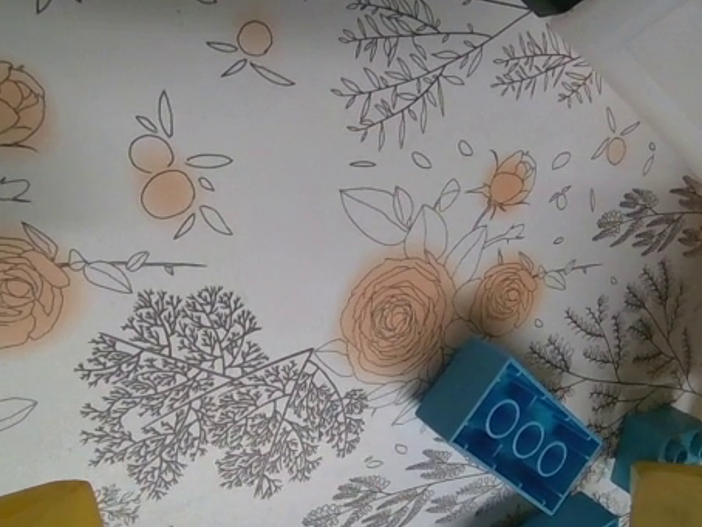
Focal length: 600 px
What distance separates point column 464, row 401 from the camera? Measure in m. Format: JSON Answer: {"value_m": 0.179}
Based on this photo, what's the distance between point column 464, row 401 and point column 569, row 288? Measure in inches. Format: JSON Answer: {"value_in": 2.6}
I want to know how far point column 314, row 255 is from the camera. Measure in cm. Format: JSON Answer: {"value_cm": 16.6}
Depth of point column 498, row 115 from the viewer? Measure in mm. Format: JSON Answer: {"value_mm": 182}
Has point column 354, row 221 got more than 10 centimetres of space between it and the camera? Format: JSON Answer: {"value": true}
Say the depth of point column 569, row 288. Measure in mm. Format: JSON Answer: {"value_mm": 216}
